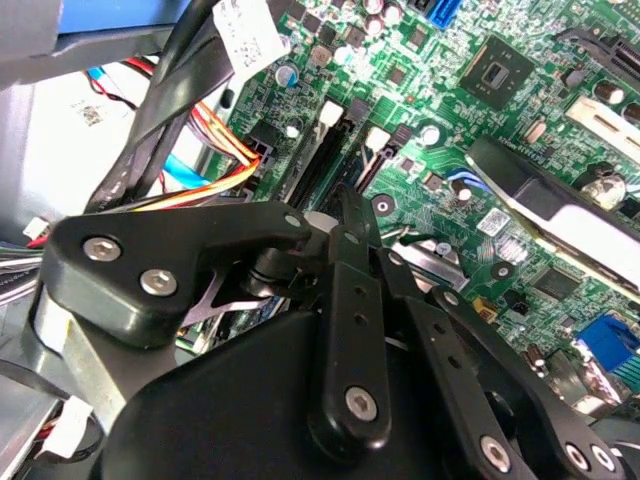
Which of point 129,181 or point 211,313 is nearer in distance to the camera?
point 211,313

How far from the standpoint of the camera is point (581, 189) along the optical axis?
0.177 meters

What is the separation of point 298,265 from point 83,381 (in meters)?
0.059

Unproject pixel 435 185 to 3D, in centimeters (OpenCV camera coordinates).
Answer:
(5.3, -2.3, 18.0)

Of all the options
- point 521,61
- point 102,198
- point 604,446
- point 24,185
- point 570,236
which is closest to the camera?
point 604,446

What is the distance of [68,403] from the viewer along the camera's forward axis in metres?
0.166

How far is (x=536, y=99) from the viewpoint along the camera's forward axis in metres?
0.161

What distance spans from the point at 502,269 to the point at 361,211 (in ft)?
0.317

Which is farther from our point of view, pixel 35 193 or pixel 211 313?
pixel 35 193

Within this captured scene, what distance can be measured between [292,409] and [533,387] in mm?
66

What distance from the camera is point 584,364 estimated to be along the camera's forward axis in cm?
23.2

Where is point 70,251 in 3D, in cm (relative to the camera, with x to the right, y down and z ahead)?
(-4.5, 0.3, 7.1)

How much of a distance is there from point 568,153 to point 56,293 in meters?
0.193

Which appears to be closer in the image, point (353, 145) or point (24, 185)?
point (353, 145)

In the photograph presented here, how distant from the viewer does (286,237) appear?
0.367 feet

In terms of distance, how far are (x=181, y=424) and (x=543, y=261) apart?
19.9 centimetres

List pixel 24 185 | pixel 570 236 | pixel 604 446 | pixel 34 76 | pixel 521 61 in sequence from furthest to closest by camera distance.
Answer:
pixel 24 185 > pixel 521 61 > pixel 570 236 > pixel 604 446 > pixel 34 76

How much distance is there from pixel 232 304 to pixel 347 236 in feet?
0.139

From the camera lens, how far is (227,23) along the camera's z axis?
90 millimetres

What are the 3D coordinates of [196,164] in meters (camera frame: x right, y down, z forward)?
(-0.057, -0.034, 0.186)

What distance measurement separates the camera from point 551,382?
237 mm

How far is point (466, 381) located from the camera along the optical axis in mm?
83

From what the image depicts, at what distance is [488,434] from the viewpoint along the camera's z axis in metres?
0.071
